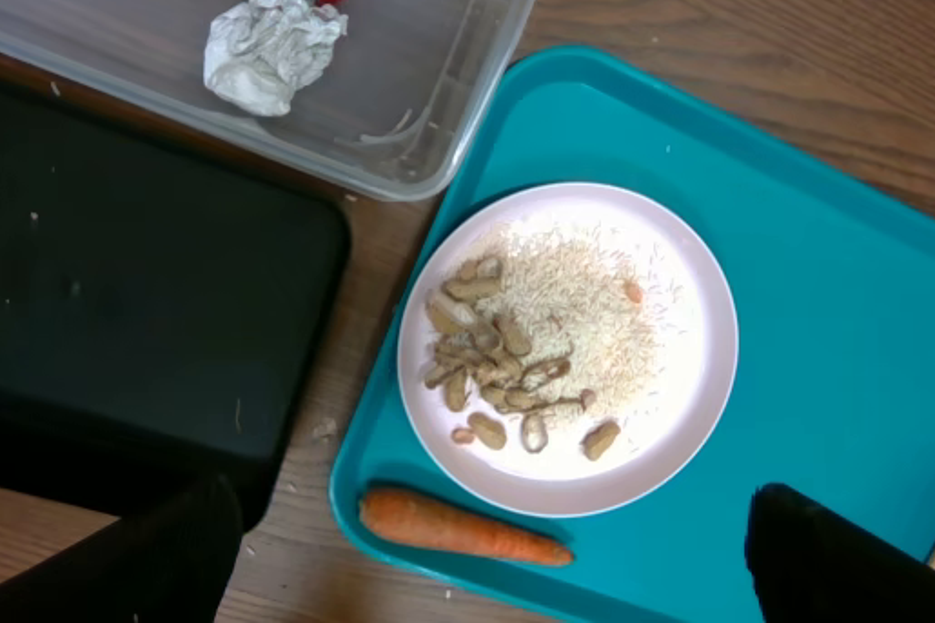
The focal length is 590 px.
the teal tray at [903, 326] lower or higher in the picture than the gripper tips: higher
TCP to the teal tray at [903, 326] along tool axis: 24.4 centimetres
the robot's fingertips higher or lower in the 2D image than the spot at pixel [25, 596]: higher
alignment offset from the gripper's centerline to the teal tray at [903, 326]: 25.0 centimetres right / 10.1 centimetres down
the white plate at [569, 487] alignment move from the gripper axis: 4.3 centimetres right / 17.8 centimetres down
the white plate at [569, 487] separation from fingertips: 26.3 centimetres
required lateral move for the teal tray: right
